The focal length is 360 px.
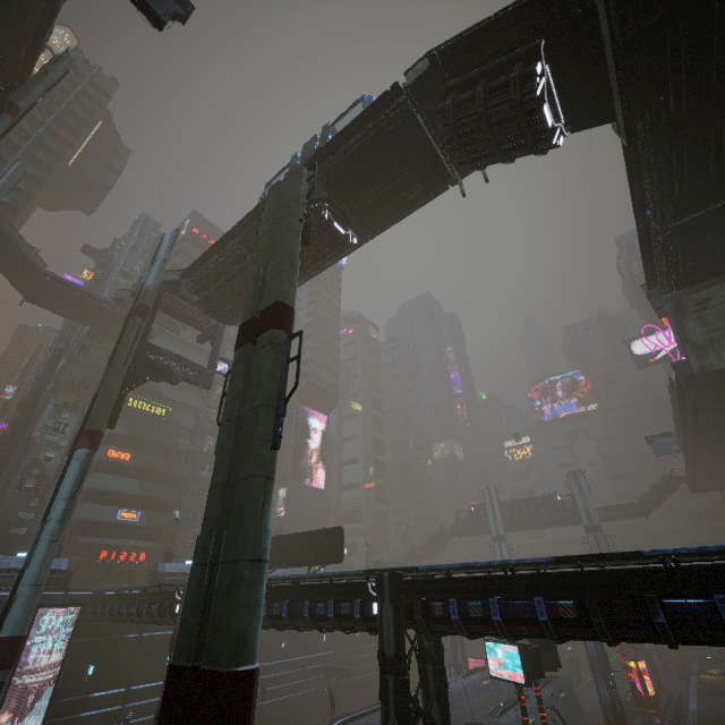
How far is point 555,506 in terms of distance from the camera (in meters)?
57.8

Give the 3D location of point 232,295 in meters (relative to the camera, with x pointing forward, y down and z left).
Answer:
(23.45, -4.36, 8.39)

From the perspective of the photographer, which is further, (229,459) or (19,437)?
(19,437)

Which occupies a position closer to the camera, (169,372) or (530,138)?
(530,138)

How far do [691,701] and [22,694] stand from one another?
2592 inches

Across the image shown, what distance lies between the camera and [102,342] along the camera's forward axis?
1742 inches

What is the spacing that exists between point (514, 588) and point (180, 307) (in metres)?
31.5

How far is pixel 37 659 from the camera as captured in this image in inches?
937

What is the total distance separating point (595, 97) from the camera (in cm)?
1343

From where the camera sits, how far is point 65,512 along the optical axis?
17375 millimetres

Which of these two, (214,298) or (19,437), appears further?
(19,437)

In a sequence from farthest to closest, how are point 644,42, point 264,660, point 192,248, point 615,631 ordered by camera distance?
1. point 192,248
2. point 264,660
3. point 644,42
4. point 615,631

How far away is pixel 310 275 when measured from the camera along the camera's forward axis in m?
24.0

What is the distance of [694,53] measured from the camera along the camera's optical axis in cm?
1199

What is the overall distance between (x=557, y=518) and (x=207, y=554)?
6311 centimetres

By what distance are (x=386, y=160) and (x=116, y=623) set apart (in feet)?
121

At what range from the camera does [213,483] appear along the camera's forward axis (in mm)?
9516

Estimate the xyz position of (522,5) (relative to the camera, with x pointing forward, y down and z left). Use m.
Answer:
(11.98, -11.82, -5.30)

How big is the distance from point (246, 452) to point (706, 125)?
66.4 feet

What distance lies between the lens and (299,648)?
38.7 m

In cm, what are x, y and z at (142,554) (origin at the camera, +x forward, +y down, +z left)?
(4078, 2160, 2479)

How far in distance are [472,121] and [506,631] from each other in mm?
17824

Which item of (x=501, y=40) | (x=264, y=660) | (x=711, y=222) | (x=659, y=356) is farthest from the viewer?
(x=659, y=356)
